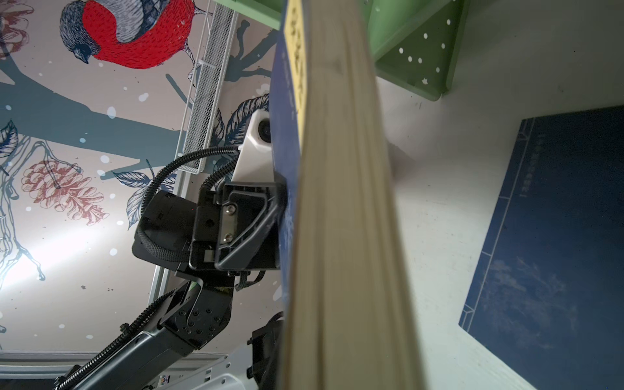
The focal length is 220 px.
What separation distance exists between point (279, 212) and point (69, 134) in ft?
2.11

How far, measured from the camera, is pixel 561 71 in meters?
0.18

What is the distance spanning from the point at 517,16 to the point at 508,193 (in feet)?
0.58

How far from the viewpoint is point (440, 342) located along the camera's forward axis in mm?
82

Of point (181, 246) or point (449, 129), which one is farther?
point (449, 129)

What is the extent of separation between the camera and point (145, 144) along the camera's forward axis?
536 millimetres

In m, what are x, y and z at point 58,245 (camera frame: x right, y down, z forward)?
(-0.580, 0.115, 0.506)

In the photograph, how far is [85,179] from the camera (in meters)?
0.51

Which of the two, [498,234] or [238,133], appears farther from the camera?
[238,133]

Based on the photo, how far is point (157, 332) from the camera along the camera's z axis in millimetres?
215

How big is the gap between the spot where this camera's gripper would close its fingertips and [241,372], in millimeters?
296

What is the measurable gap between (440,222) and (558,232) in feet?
0.34

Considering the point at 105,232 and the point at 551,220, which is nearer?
the point at 551,220

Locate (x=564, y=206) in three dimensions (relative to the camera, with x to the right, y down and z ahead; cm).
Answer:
(18.0, 1.0, 15.6)

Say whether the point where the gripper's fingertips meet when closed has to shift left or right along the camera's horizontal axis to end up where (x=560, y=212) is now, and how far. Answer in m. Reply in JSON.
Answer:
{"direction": "right", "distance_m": 0.180}

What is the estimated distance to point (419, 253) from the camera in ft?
0.90

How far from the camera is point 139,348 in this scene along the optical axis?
22.4 cm

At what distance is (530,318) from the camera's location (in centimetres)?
16.1

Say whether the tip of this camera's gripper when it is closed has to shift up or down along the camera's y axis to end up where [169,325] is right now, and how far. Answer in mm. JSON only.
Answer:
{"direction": "down", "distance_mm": 84}

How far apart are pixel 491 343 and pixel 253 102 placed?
0.62 m

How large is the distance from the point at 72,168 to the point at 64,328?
0.36m

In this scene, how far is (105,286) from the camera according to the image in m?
0.54

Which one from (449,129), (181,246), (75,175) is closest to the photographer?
(181,246)

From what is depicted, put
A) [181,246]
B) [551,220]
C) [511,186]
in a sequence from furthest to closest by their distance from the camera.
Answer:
[181,246] > [511,186] > [551,220]

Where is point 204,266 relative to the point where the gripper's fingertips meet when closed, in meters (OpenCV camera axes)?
(-0.086, 0.007, 0.086)

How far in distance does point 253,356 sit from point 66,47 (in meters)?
0.70

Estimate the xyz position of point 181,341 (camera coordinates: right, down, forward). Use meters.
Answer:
(-0.049, 0.053, 0.083)
